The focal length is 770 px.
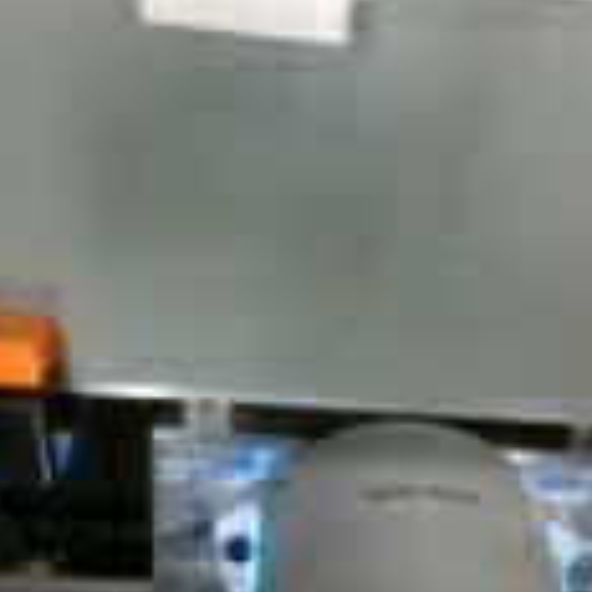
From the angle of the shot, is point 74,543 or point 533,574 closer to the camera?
point 533,574

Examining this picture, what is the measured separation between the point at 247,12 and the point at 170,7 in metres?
0.016

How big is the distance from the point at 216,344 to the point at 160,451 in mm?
172

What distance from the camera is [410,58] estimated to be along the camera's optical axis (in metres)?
0.189

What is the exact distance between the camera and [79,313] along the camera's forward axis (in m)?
0.226

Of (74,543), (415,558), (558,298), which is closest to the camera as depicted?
(558,298)

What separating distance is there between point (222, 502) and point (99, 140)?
239 mm

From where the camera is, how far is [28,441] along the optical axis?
9.05 inches

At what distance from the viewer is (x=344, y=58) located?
0.623ft

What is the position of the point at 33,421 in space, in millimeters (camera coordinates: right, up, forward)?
(-76, -36, 227)

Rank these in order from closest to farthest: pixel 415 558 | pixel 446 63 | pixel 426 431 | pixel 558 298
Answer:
1. pixel 446 63
2. pixel 558 298
3. pixel 415 558
4. pixel 426 431

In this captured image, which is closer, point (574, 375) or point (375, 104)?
point (375, 104)

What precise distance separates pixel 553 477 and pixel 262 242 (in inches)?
9.84

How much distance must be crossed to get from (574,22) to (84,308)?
149 millimetres

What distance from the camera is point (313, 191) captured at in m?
0.205

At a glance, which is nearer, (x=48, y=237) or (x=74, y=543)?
(x=48, y=237)

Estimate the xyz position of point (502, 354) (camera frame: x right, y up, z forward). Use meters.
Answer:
(0.061, -0.017, 0.227)

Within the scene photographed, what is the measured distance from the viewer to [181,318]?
0.739 ft

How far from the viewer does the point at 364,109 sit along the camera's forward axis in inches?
7.68

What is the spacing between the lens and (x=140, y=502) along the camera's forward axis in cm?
122.6

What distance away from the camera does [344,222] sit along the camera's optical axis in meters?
0.209

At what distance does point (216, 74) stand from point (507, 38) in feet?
0.231

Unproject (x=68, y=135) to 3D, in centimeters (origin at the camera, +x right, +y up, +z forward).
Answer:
(-5.7, 4.1, 20.1)
